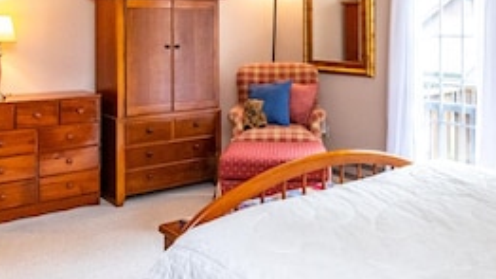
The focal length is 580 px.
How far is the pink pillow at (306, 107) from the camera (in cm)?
480.5
